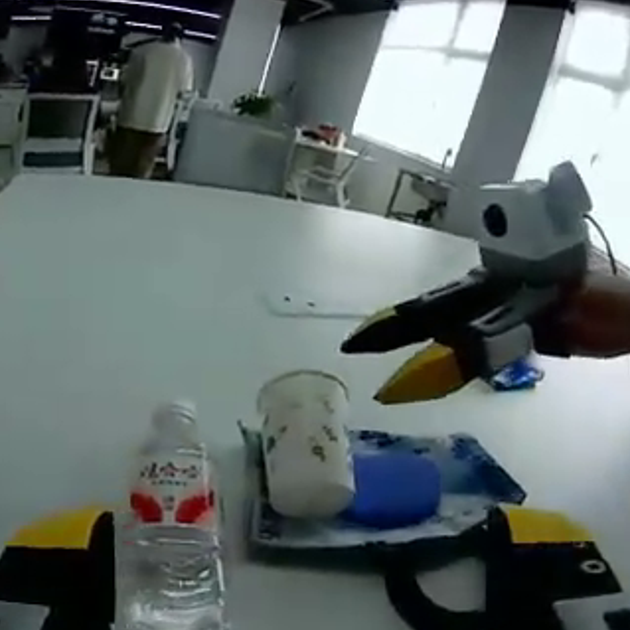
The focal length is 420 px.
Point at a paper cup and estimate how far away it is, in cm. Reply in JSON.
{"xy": [303, 405], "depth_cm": 26.0}
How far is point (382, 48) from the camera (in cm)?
390.7
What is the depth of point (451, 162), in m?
3.139
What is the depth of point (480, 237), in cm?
27.3
